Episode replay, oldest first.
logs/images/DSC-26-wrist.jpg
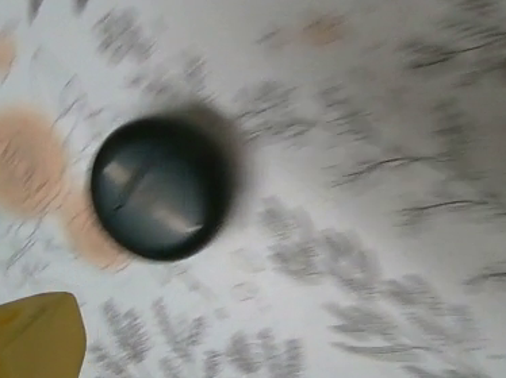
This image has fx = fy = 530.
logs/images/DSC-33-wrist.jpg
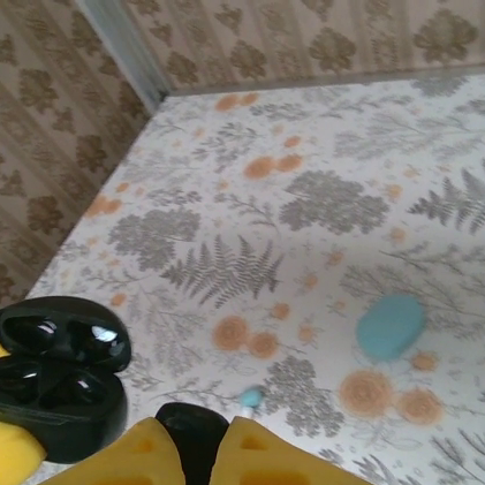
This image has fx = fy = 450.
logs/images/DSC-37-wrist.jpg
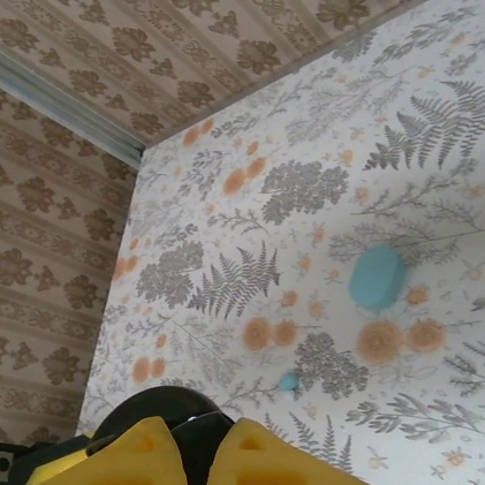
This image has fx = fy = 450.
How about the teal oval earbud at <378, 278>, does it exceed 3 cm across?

Yes.

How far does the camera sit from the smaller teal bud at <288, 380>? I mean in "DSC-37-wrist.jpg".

The camera is 46 cm from the smaller teal bud at <288, 380>.

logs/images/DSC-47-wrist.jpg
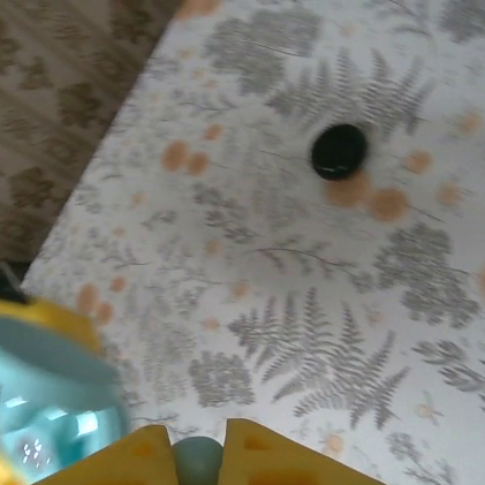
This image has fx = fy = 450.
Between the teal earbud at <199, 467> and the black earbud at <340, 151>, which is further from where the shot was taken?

It's the black earbud.

